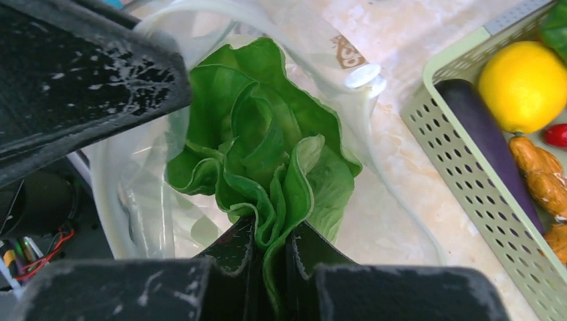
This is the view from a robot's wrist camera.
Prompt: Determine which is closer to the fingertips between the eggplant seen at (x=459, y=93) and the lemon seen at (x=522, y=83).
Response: The eggplant.

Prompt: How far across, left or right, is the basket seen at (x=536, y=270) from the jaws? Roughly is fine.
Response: Right 0.20 meters.

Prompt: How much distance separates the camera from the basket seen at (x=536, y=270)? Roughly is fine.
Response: 0.22 meters.

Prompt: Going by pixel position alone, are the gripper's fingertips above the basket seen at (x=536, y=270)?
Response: Yes.

